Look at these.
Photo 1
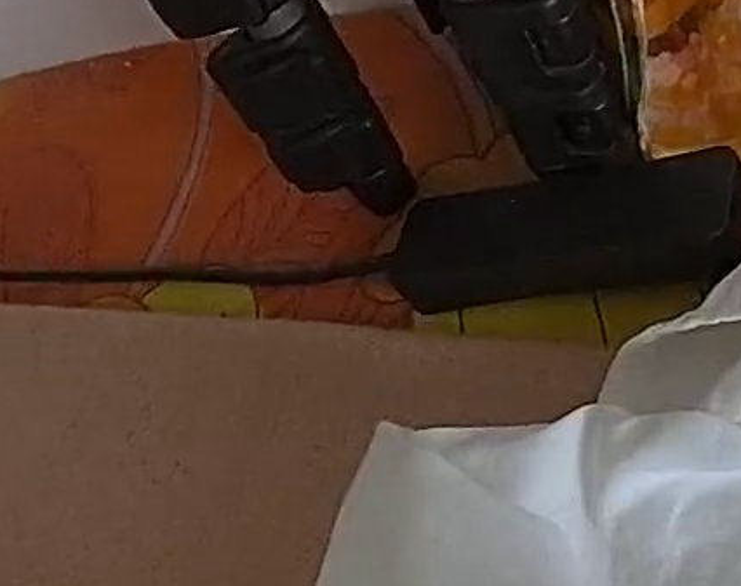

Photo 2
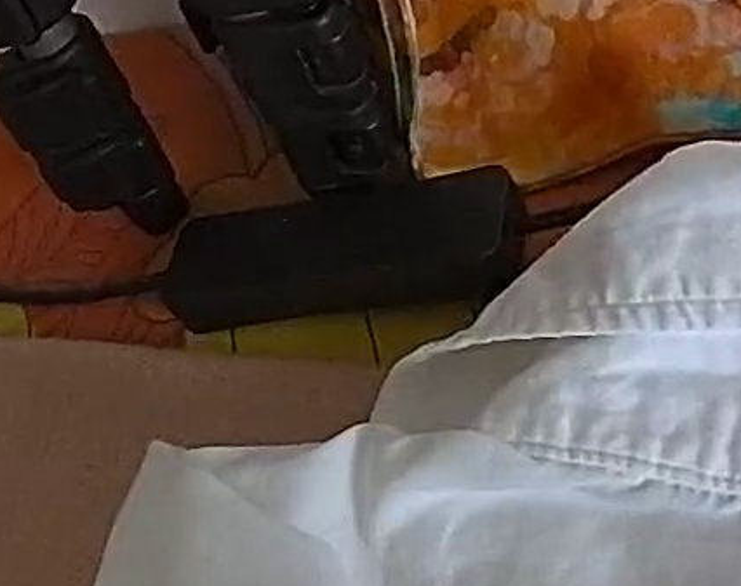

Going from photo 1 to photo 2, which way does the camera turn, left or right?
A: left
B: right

B

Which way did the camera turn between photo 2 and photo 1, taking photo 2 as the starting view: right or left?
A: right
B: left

B

